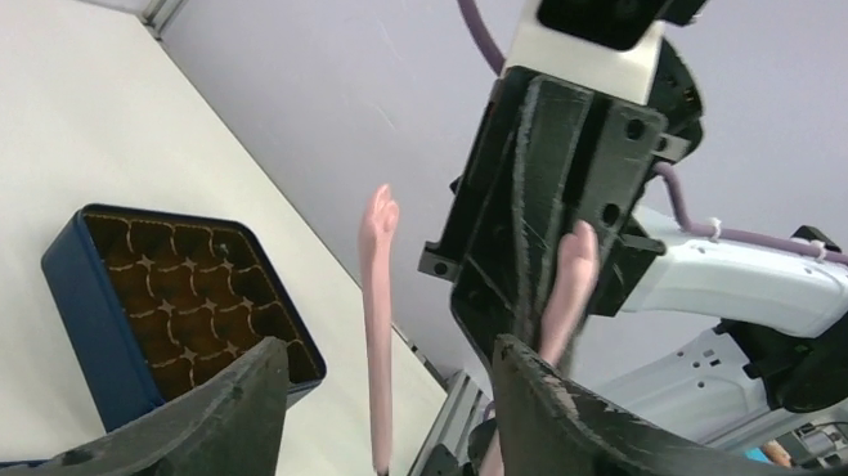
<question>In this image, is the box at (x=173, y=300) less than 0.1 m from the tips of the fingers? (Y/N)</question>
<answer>N</answer>
